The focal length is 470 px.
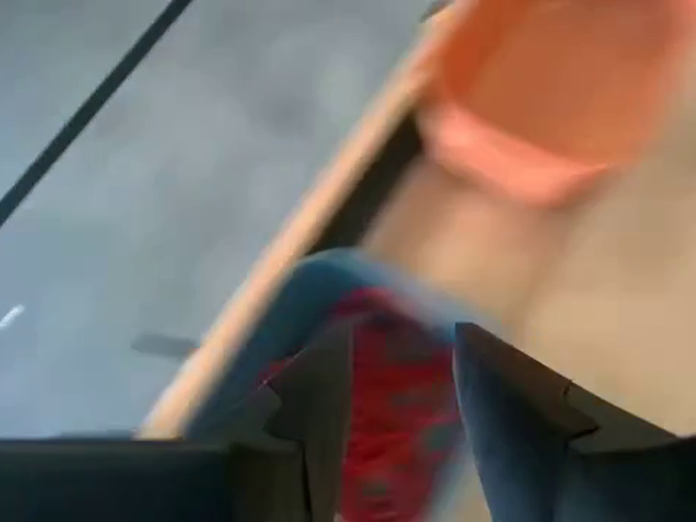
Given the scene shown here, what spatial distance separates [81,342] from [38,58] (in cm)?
105.7

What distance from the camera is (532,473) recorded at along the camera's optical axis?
0.219 ft

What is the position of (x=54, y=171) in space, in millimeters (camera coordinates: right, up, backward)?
(-905, 275, -1476)

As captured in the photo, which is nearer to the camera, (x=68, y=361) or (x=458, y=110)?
(x=458, y=110)

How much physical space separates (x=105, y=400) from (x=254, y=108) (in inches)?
35.24

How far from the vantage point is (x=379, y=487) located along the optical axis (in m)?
0.194

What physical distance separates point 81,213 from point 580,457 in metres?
1.580

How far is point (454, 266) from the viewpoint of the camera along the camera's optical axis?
24.5cm

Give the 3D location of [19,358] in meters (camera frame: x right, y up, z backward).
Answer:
(-0.890, -0.266, -1.295)

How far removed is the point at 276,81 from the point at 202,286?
0.643 metres

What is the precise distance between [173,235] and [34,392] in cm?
54.4

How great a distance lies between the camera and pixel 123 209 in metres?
1.378

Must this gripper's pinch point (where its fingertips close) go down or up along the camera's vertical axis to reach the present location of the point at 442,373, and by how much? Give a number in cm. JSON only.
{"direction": "down", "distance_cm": 3.2}

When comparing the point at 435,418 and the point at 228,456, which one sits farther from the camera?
the point at 435,418

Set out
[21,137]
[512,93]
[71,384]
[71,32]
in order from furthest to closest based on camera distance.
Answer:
1. [71,32]
2. [21,137]
3. [71,384]
4. [512,93]

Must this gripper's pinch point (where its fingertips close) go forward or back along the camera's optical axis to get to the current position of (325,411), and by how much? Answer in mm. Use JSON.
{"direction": "back", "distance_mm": 41}

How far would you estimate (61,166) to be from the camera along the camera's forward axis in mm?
1477

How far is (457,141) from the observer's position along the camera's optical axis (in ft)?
0.776

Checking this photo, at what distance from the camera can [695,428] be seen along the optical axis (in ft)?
0.653

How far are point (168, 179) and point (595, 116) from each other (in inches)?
51.60

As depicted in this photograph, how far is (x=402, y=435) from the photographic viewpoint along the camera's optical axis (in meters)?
0.200

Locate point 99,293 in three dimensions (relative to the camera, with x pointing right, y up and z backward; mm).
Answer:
(-680, -90, -1305)

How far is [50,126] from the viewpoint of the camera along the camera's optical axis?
5.051 feet

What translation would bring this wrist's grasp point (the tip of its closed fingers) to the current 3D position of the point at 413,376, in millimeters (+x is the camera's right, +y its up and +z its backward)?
(16, -34, -108)

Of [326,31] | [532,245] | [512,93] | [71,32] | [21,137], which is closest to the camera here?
[532,245]

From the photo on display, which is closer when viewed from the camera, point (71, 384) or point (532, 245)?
point (532, 245)

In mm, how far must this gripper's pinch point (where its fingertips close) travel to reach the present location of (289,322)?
107
